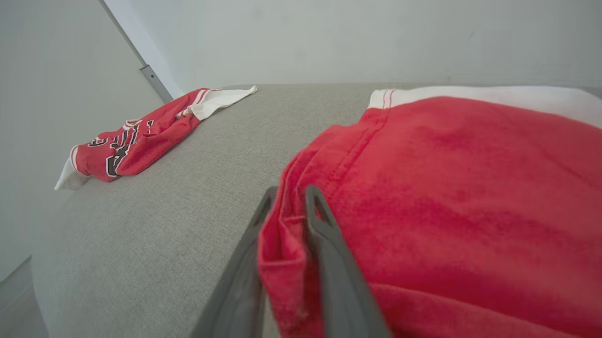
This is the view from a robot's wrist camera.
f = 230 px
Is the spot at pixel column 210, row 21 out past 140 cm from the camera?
No.
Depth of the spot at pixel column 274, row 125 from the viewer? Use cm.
29.6 cm from the camera.
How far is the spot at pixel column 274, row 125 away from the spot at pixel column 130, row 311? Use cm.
Best guess: 23.2 cm.
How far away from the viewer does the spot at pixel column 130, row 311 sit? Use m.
It's roughly 0.180 m from the lens.
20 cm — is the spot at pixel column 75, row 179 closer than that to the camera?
No.
